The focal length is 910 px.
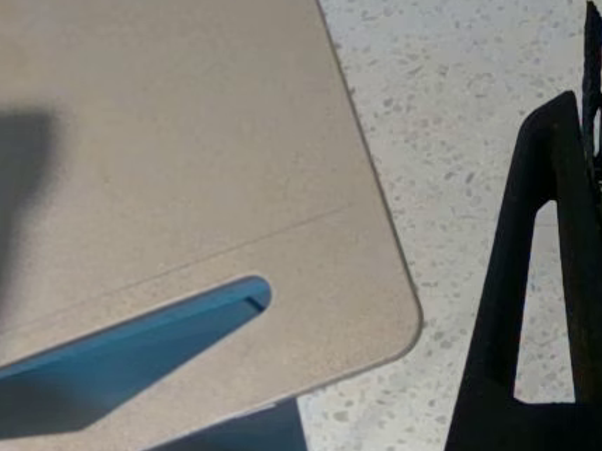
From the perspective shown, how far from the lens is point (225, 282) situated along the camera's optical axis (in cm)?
35.2

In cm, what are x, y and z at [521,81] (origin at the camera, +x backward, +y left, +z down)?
(-35.5, -8.9, -5.8)

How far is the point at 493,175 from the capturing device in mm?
344

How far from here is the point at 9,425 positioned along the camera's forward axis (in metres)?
0.357

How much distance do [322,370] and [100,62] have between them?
166 mm

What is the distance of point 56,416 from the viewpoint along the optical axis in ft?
1.162

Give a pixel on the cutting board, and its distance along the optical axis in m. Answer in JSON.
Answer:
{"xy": [13, 109], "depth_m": 0.403}

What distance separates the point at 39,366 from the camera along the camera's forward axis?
0.358m

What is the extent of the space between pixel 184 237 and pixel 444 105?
11.2cm

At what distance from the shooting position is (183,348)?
0.352 metres

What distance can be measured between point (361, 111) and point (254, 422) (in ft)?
0.412

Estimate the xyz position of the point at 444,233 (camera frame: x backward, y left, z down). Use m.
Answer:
(-0.341, -0.054, 0.003)

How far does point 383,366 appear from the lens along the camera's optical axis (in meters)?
0.329

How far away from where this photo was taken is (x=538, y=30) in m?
0.362

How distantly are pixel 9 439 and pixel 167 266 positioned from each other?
7.9cm
